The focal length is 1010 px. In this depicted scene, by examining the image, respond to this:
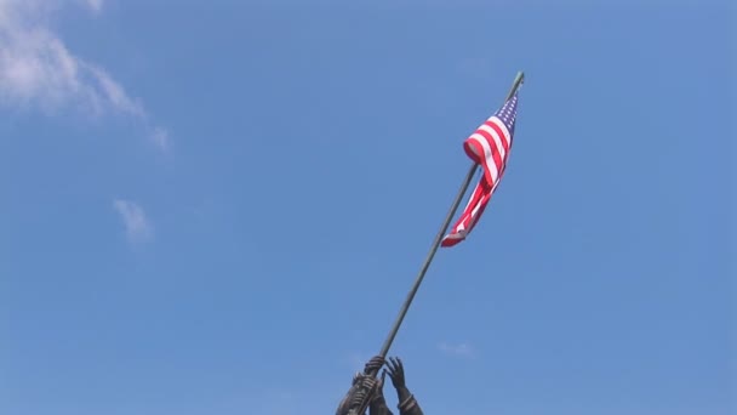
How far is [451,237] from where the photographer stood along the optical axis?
1623 cm

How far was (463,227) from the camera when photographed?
53.8ft

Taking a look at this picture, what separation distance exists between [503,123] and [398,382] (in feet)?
16.2

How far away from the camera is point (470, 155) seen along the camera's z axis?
1658 cm

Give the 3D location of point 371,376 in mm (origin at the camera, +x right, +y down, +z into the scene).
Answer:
(46, 2559, 15297)

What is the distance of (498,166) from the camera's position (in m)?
17.0

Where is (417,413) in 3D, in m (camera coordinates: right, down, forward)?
(0.76, 3.17, 15.61)

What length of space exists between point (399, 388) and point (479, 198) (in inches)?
135

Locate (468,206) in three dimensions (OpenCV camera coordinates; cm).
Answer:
(166, -1, 1678)

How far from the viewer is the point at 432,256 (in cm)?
1603

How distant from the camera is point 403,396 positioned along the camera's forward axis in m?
15.6

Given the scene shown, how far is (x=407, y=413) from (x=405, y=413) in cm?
4

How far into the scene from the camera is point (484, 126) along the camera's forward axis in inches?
677

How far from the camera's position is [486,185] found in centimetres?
1672

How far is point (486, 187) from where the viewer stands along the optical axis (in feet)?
54.9

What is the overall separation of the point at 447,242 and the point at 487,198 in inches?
42.0
